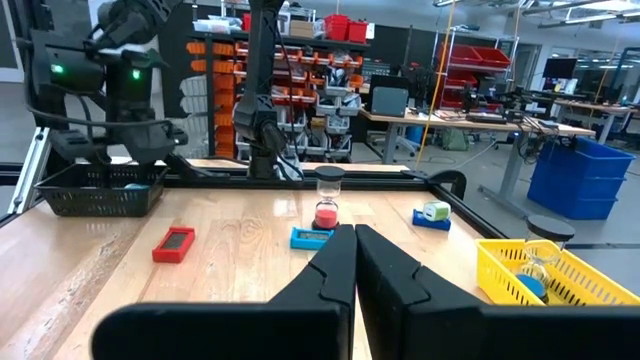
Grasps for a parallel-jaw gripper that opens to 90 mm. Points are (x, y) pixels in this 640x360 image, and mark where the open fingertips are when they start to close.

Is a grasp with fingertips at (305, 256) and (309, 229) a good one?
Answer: No

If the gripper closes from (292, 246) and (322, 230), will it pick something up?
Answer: No

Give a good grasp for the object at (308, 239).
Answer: [[280, 240], [333, 242]]

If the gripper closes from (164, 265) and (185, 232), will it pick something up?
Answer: Yes

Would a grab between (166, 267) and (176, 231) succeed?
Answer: Yes

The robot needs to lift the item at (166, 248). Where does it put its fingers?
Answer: [[149, 244], [208, 237]]

